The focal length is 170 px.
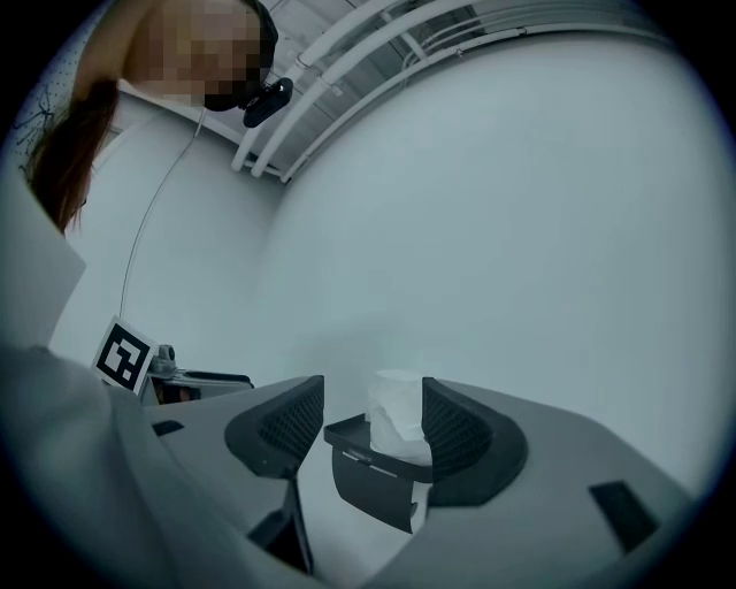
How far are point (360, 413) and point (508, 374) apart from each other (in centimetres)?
26.4

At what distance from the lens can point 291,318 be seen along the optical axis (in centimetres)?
56.5

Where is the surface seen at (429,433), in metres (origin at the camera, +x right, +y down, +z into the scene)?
(0.034, 0.078, 0.079)

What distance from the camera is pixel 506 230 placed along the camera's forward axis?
22.1 centimetres

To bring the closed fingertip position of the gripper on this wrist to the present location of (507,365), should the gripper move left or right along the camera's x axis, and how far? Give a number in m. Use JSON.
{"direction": "right", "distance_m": 0.186}

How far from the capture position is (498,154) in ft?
0.814

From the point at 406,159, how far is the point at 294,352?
66.9 cm

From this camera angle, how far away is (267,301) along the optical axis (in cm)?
77.3

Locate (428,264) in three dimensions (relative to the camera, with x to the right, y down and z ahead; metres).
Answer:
(0.106, -0.053, 0.298)

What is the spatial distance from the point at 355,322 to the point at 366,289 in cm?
7.6

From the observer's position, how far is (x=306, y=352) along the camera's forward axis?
18.06 inches

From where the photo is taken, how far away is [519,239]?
0.206 metres

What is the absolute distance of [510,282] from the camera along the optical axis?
20.5 cm

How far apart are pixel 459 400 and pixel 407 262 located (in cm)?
28.7

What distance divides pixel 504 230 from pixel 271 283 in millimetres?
905

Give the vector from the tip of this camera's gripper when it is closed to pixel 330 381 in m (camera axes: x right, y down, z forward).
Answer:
(-0.081, 0.148, 0.263)

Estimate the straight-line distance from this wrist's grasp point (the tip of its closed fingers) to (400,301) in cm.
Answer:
22.0

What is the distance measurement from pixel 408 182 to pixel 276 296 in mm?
668

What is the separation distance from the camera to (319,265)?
542 millimetres

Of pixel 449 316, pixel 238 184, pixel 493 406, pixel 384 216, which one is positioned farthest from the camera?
pixel 238 184

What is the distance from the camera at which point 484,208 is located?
252 millimetres

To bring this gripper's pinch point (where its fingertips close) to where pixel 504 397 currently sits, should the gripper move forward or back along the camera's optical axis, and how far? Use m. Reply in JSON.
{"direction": "back", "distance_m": 0.051}

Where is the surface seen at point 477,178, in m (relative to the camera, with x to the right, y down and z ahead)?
(0.213, -0.225, 0.270)

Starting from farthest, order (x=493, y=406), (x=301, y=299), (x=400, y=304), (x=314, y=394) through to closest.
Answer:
(x=301, y=299) > (x=400, y=304) > (x=314, y=394) > (x=493, y=406)

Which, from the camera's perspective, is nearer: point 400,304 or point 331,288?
point 400,304

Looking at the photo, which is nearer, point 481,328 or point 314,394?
point 314,394

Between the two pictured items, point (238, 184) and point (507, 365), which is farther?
point (238, 184)
